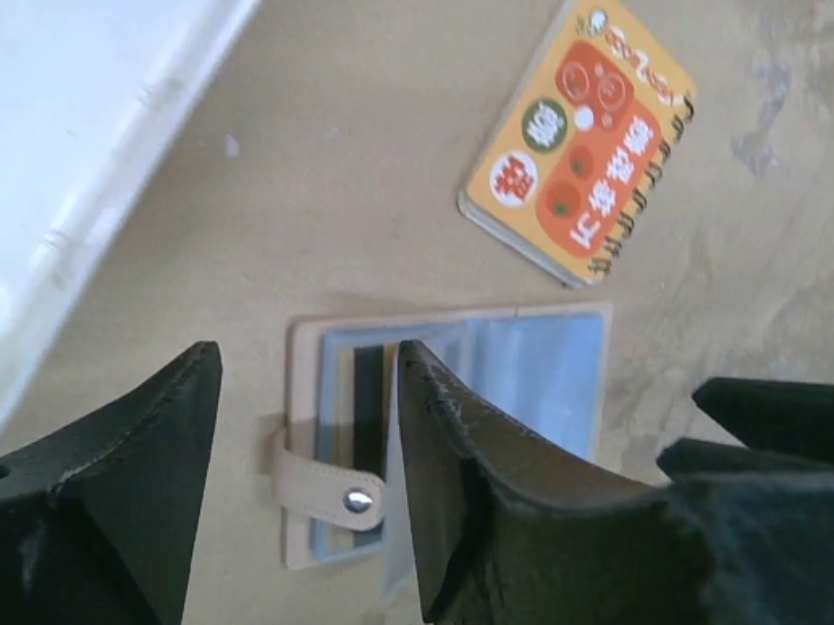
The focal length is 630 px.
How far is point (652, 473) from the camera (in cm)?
33.1
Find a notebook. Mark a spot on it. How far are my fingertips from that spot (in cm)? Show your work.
Where the fingertips would meet: at (307, 355), depth ≈ 14.8 cm
Notebook: at (598, 113), depth ≈ 26.4 cm
Ahead = object depth - fingertip depth = 26.4 - 14.8 = 11.6 cm
Right of the fingertips ≈ 11.6 cm
Down from the fingertips ≈ -8.2 cm
Total distance = √(ahead² + right² + down²) = √(11.6² + 11.6² + (-8.2)²) = 18.3 cm
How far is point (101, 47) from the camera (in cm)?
19.7
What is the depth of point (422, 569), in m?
0.109
